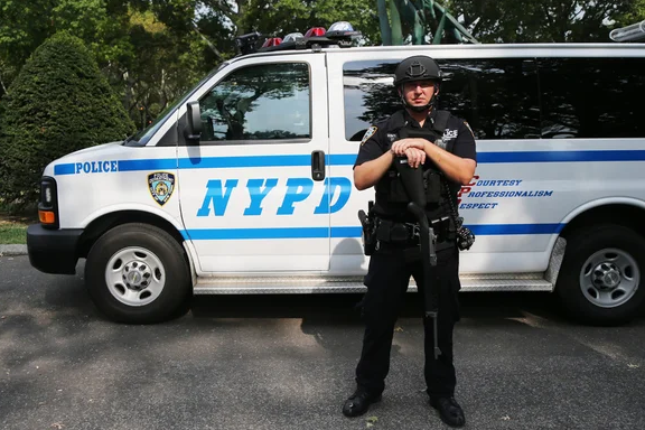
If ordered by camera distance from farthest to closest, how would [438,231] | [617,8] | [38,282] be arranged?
[617,8], [38,282], [438,231]

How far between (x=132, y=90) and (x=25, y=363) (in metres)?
38.5

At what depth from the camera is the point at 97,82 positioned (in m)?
9.32

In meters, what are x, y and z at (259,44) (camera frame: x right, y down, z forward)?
(-0.54, -1.45, 5.12)

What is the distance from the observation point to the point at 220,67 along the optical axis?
481 centimetres

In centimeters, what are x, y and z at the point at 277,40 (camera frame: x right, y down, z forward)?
(-38, -146, 507)

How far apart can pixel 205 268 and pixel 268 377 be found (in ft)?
3.93

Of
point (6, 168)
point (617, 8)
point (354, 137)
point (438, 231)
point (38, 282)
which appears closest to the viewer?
point (438, 231)

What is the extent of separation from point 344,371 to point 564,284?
198 cm

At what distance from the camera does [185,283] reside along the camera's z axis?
4.75m

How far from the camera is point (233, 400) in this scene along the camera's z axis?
3.57m

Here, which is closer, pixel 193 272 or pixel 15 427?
pixel 15 427

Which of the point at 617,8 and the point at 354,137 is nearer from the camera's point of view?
the point at 354,137

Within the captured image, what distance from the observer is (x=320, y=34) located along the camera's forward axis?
498cm

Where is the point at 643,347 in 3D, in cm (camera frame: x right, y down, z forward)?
(233, 97, 440)

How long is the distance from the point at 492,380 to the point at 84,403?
2489mm

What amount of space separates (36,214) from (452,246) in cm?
922

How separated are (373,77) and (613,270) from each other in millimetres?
2415

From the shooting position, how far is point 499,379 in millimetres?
3852

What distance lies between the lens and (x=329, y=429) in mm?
3205

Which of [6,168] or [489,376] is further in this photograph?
[6,168]

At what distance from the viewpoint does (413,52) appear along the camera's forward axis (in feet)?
15.2

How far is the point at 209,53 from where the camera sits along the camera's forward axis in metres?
26.4
